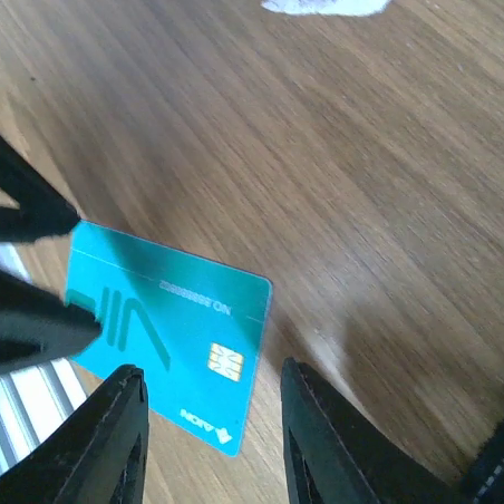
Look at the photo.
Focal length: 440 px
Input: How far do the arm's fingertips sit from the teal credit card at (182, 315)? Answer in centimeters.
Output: 4.3 cm away.
